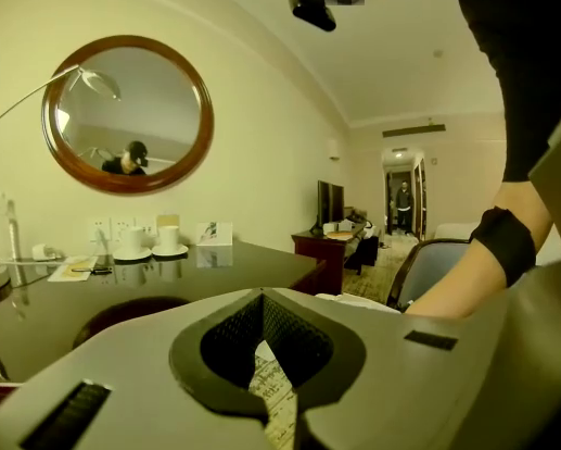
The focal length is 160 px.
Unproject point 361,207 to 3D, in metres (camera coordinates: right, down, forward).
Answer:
(1.831, -0.372, 3.535)

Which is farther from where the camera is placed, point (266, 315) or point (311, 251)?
point (311, 251)

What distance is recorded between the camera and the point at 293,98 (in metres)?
1.382

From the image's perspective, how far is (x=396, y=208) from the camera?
4291 mm

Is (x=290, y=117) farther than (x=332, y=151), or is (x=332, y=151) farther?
(x=332, y=151)

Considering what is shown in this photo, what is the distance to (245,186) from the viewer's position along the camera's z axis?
3.229ft

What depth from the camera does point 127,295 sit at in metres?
0.255

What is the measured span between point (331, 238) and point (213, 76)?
1.349 meters

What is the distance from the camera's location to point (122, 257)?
0.407 meters

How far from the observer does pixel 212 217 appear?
2.672 ft

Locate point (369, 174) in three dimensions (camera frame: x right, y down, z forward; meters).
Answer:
(2.009, -1.080, 3.383)

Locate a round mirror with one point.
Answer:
(128, 114)

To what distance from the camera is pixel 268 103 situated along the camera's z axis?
1.099 m

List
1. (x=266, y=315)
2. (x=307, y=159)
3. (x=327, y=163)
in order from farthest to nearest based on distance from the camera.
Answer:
1. (x=327, y=163)
2. (x=307, y=159)
3. (x=266, y=315)

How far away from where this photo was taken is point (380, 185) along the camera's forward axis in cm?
333.1

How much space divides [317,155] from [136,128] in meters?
1.786

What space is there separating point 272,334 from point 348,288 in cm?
197.4

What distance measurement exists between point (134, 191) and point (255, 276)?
572mm
